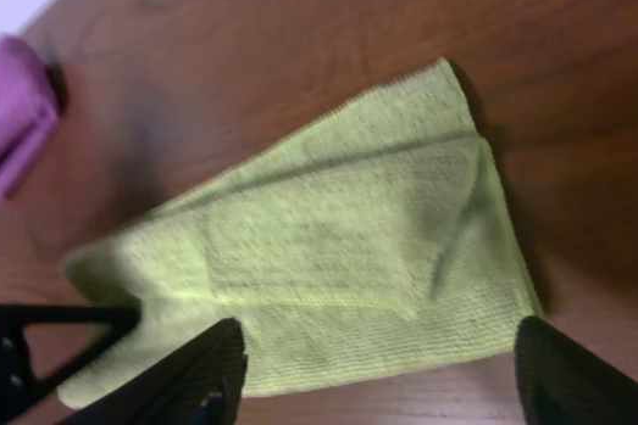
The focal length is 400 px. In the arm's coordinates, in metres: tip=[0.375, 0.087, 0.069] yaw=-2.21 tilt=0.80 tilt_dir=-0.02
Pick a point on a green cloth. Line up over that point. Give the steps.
Green cloth: pixel (342, 244)
Spot straight below the gripper: (465, 324)
Offset right in the image ~ -0.054 m
Offset up in the image ~ 0.033 m
Image right, in the arm's axes = (cos(yaw), sin(yaw)) = (cos(-2.21), sin(-2.21)) = (-0.597, -0.803)
Image up, in the arm's axes = (-sin(yaw), cos(yaw)) = (0.803, -0.597)
Move = offset right * image right + offset up * image up = -0.054 * (-0.597, -0.803) + 0.033 * (0.803, -0.597) = (0.059, 0.024) m
Target = tip + move = (0.375, 0.087) + (0.059, 0.024) = (0.434, 0.111) m
Length of the move = sqrt(0.059**2 + 0.024**2) = 0.064 m
Lined up already (within 0.02 m)? 0.064 >= 0.02, so no
